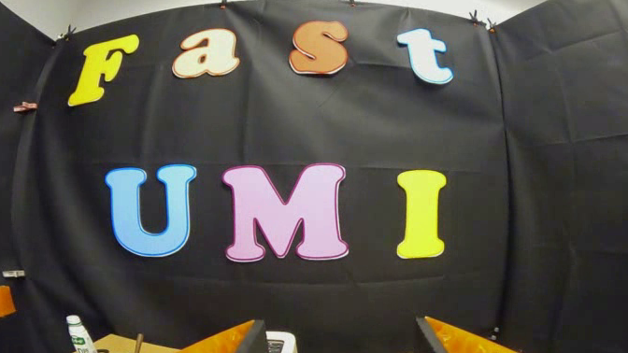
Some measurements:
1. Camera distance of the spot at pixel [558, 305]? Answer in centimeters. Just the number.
62.4
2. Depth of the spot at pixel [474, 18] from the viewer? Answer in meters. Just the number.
1.031
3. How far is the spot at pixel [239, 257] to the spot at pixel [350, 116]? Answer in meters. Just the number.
0.593
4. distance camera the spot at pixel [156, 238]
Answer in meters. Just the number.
0.837
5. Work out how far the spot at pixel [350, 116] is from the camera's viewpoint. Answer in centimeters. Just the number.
91.2
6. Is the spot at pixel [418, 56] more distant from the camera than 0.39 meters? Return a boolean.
true
